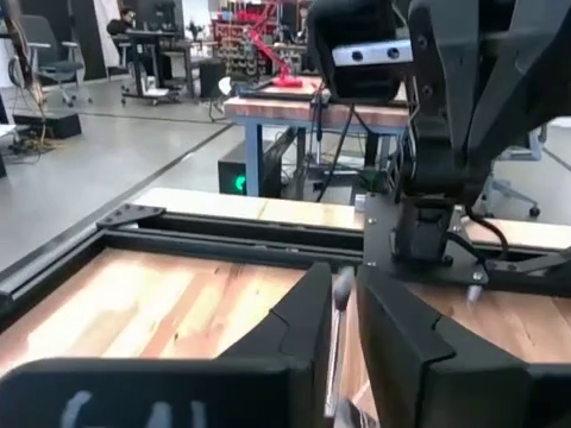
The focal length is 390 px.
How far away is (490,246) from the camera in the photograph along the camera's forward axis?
0.425m

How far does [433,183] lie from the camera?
345 mm

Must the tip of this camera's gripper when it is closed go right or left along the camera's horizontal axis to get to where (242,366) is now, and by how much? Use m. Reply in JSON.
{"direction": "left", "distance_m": 0.023}

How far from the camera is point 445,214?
1.222 ft

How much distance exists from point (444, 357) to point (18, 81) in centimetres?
521.8

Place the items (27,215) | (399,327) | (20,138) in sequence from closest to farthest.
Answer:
(399,327) → (27,215) → (20,138)

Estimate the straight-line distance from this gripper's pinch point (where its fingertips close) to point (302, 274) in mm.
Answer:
318

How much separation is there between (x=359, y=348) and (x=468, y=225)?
0.892ft

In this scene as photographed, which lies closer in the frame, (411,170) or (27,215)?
(411,170)

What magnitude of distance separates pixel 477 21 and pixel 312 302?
137 millimetres

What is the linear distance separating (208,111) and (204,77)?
509 mm

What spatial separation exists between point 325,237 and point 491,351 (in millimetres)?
403

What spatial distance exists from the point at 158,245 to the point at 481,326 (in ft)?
1.164

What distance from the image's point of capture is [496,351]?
0.196 feet

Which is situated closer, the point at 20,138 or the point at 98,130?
the point at 20,138

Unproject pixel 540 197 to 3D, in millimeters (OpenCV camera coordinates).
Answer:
(1806, -114, 2577)

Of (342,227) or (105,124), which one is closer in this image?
(342,227)

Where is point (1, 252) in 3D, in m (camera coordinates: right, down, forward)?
(-1.464, 0.201, 2.095)

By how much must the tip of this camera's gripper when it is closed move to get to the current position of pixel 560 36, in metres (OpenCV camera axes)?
(0.082, -0.086, 0.025)

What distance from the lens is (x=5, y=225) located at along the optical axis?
2.375 meters

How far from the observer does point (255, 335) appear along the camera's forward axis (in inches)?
2.56

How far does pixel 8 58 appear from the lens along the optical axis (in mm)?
4152

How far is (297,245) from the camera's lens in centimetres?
44.5

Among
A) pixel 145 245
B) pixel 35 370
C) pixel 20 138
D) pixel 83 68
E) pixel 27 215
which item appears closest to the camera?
pixel 35 370

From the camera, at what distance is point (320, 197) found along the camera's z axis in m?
1.996

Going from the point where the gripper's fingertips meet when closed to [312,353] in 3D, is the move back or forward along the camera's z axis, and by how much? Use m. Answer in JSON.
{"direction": "back", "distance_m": 0.050}

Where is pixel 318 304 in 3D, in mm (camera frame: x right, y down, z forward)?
(7, 18, 77)
